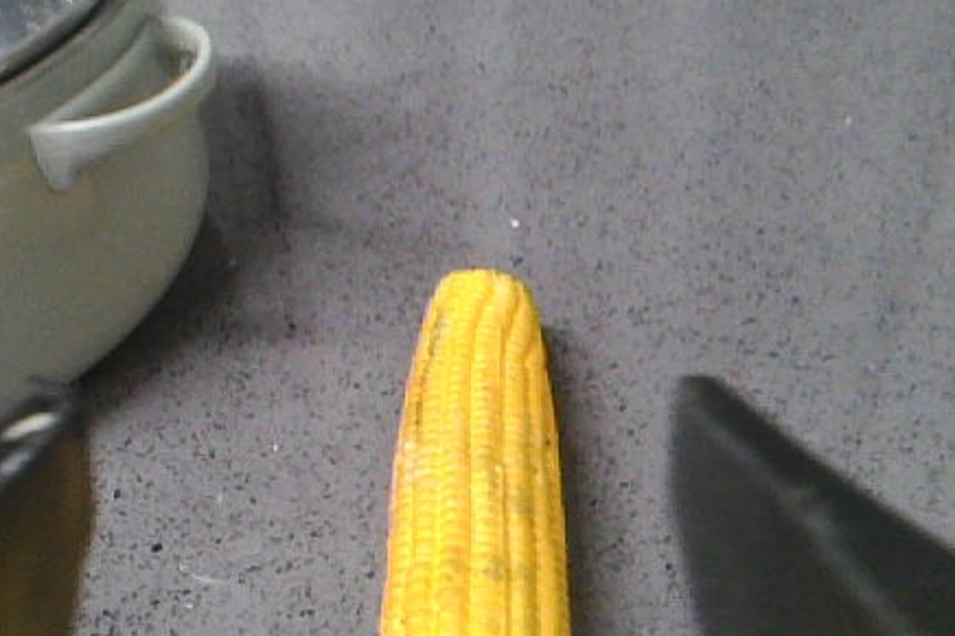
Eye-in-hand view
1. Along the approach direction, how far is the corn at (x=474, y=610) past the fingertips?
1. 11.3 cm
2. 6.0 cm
1
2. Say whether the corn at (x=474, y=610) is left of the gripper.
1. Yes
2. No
2
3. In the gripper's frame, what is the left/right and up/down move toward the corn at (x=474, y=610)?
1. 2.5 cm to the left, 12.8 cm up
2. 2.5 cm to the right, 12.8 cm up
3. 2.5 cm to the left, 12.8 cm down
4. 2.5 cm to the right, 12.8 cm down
4
